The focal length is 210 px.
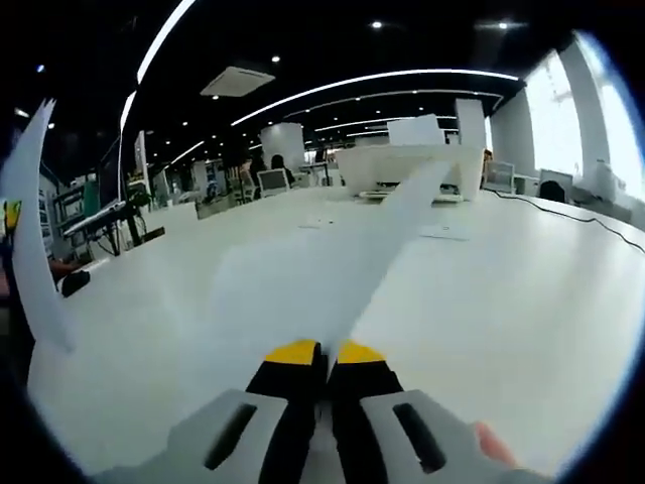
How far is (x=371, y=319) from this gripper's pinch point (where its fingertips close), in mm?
29

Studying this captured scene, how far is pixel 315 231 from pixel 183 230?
435mm

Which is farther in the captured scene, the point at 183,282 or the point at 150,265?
the point at 150,265

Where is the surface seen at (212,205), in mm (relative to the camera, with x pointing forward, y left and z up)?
(4904, 2866, 1022)

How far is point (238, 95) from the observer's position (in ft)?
9.146

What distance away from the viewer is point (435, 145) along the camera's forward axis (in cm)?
43.2

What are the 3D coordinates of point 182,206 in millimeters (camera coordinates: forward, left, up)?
(1682, 1332, 366)

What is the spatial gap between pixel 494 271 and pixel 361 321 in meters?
0.152

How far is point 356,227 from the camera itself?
34.8 cm

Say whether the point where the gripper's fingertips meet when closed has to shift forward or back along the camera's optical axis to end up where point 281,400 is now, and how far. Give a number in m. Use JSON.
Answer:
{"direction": "back", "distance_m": 0.073}

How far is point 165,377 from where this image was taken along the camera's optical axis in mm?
94

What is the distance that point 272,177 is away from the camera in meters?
2.822

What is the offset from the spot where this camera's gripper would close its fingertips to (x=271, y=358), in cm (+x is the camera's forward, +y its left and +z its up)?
(-4.3, 3.5, 0.4)

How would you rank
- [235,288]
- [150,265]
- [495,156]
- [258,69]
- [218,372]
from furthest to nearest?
[495,156], [258,69], [150,265], [235,288], [218,372]

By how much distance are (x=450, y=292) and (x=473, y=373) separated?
83mm

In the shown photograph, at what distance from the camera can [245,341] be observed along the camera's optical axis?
5.26 inches

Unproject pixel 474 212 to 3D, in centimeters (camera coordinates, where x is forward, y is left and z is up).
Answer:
(36.3, -32.0, 6.9)

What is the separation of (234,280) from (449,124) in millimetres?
6814

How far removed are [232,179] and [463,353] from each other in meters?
5.348

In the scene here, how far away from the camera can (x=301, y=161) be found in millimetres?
5790

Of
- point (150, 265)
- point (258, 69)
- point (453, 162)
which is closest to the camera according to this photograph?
point (150, 265)

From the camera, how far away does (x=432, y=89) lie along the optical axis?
3.512m

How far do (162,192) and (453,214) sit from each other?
386.7cm

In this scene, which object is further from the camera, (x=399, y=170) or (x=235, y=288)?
(x=399, y=170)

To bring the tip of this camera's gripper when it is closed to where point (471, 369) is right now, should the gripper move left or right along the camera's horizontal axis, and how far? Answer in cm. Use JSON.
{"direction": "right", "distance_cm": 7.3}

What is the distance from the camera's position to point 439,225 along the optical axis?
31.2 centimetres

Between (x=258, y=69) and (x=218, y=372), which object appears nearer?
(x=218, y=372)
